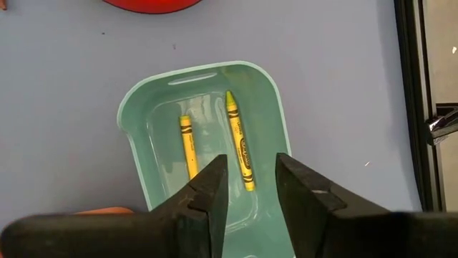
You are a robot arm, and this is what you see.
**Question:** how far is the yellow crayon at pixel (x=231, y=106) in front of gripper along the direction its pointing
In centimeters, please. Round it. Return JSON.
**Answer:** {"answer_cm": 10}

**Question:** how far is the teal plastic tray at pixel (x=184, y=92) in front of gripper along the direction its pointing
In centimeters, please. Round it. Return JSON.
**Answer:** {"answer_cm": 9}

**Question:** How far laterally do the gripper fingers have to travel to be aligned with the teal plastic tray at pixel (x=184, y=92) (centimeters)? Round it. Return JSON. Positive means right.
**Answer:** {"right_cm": -5}

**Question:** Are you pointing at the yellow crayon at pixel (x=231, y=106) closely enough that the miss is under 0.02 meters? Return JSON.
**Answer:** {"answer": true}

